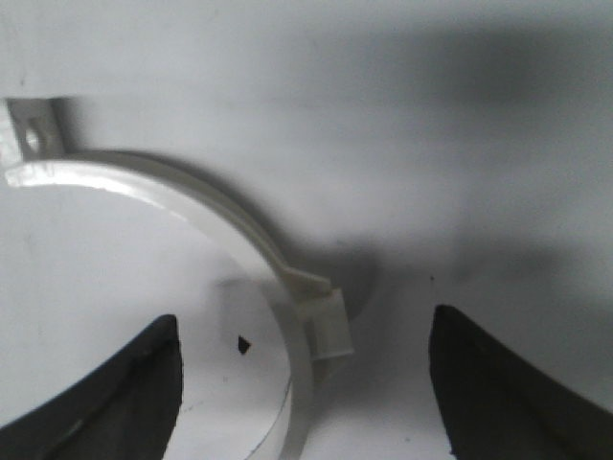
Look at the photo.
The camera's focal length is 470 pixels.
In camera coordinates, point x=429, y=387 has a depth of 0.151 m.
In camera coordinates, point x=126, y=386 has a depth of 0.082 m.
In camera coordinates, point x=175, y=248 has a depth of 0.140 m.
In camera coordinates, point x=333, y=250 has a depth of 0.141 m.
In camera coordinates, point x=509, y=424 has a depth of 0.077 m.
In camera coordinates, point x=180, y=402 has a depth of 0.110 m.
